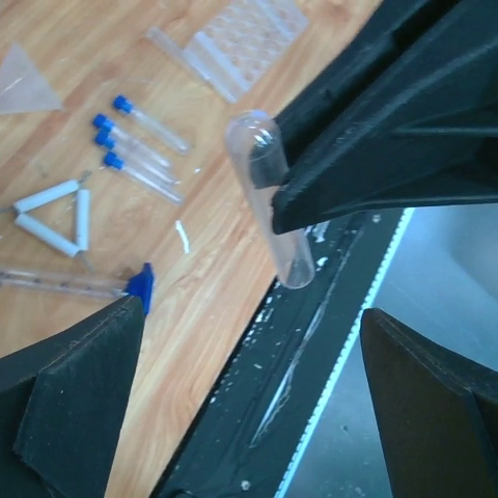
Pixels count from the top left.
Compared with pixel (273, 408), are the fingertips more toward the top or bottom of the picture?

top

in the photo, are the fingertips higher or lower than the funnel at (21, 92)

lower

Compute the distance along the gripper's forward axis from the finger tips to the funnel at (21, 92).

26.5 cm

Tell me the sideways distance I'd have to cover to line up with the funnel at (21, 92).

left by 20.1 cm

